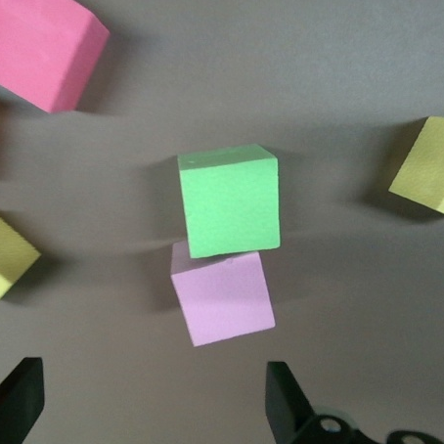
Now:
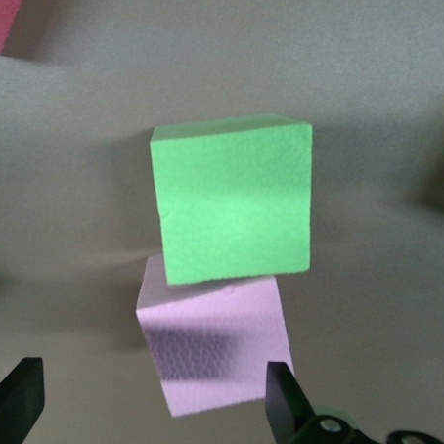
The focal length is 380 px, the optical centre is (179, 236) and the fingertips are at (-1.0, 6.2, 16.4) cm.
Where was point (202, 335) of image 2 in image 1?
[213, 290]
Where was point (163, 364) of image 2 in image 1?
[188, 310]
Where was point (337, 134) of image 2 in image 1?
[302, 156]
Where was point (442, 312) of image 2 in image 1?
[383, 278]
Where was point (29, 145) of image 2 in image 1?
[91, 168]
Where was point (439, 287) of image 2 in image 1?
[379, 260]
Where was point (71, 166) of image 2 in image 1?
[120, 182]
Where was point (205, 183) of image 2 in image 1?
[213, 194]
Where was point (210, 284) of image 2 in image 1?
[218, 257]
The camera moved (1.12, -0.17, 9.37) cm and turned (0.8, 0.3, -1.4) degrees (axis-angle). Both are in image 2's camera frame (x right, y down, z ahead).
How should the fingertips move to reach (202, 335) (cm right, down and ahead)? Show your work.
Same point in image 1: (213, 290)
Lens distortion: small
With the camera's turn undone = (213, 290) rotated by (-0.8, -0.3, 1.4) degrees = (210, 296)
Disparity in y = 296 - 335 = -39 px
Pixels from centre = 296 - 236 = 60 px
Depth = (focal length · move down - pixels from centre · move ahead) / disparity = (380 · (-0.17) - 60 · 9.37) / (-39) = (-64.6 - 562.2) / (-39) = -626.8 / (-39) = 16.1 cm
Right of the camera = (x - centre x) · depth / focal length = (202 - 179) · 16.1 / 380 = 1.0 cm
Down from the camera = (y - centre y) · depth / focal length = (335 - 236) · 16.1 / 380 = 4.2 cm
Offset = (right, down, depth) - fingertips = (1.0, 4.2, 16.1) - (-1.0, 6.2, 16.4) = (2.0, -2.0, -0.3) cm
Between the fingers? no
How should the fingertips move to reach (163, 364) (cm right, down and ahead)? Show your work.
Same point in image 1: (188, 310)
Lens distortion: small
With the camera's turn undone = (188, 310) rotated by (-0.8, -0.3, 1.4) degrees = (184, 316)
Disparity in y = 316 - 364 = -48 px
Pixels from centre = 316 - 236 = 80 px
Depth = (focal length · move down - pixels from centre · move ahead) / disparity = (380 · (-0.17) - 80 · 9.37) / (-48) = (-64.6 - 749.6) / (-48) = -814.2 / (-48) = 17.0 cm
Right of the camera = (x - centre x) · depth / focal length = (163 - 179) · 17.0 / 380 = -0.7 cm
Down from the camera = (y - centre y) · depth / focal length = (364 - 236) · 17.0 / 380 = 5.7 cm
Offset = (right, down, depth) - fingertips = (-0.7, 5.7, 17.0) - (-1.0, 6.2, 16.4) = (0.3, -0.5, 0.6) cm
Between the fingers? maybe
